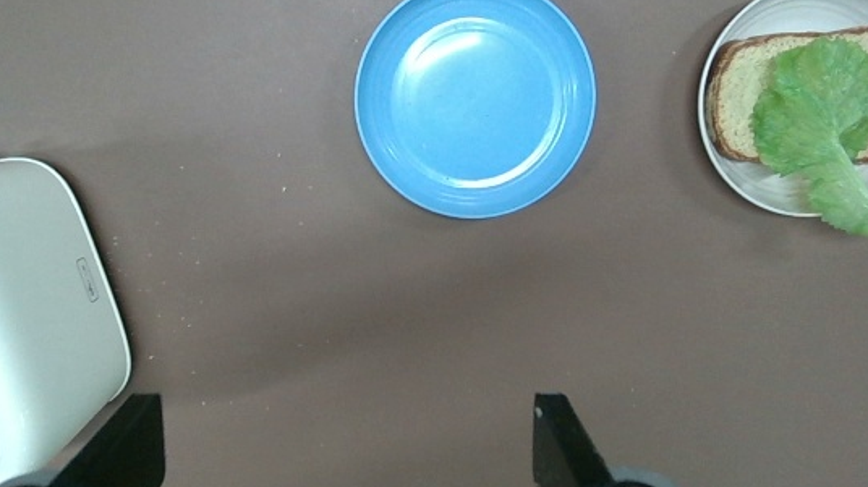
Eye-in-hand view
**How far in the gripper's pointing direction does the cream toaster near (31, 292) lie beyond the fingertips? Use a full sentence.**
The remaining forward travel before the fingers are even with the cream toaster near (31, 292) is 27.2 cm.

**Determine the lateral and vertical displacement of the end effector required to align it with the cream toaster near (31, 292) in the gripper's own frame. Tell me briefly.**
You'd move 24.4 cm to the left and 4.9 cm down.

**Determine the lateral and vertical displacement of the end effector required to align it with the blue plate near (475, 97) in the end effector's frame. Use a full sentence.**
For the TCP to aim directly at the blue plate near (475, 97), the required in-plane correction is 8.1 cm to the right and 8.9 cm up.

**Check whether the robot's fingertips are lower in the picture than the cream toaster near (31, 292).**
Yes.

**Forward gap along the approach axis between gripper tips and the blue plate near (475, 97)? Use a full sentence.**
Measured along the approach axis, the fingertips are short of the blue plate near (475, 97) by 37.6 cm.

